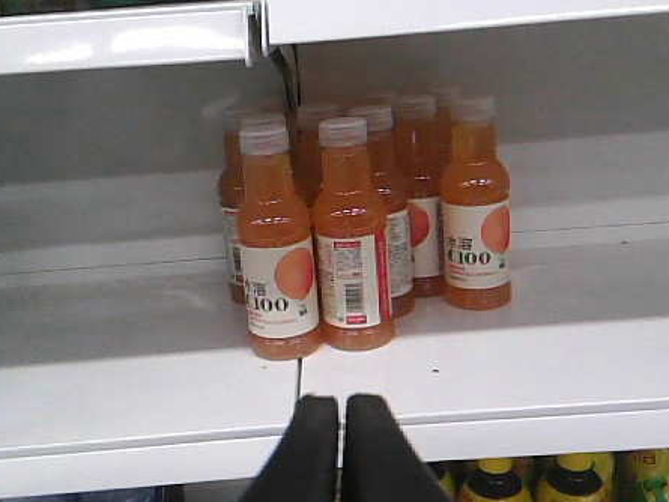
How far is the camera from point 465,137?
66.7 centimetres

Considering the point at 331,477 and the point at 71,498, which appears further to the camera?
the point at 71,498

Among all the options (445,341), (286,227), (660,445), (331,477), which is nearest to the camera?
(331,477)

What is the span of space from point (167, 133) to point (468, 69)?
0.33 meters

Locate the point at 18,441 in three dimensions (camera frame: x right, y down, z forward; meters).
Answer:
(-0.233, 0.141, 0.555)

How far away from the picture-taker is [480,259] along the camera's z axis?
0.69 metres

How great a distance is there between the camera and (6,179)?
0.83 meters

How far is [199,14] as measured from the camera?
0.44 m

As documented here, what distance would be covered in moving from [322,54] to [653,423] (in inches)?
19.25

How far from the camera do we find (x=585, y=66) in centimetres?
79.5

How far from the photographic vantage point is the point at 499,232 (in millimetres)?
681

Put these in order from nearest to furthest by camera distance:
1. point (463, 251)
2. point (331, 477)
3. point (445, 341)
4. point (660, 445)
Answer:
point (331, 477) < point (660, 445) < point (445, 341) < point (463, 251)

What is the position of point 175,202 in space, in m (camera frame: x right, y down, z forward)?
(-0.179, -0.055, 0.839)

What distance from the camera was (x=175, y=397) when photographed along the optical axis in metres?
0.60

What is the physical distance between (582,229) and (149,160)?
0.49 m

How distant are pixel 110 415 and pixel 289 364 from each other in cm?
14.8

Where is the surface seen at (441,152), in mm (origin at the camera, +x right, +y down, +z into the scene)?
(101, -94, 708)

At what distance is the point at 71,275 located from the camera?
0.86m

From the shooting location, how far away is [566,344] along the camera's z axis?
0.62 metres

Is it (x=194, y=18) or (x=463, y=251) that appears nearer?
(x=194, y=18)

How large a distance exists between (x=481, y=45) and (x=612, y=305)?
11.93 inches

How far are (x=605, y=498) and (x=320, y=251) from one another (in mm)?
328
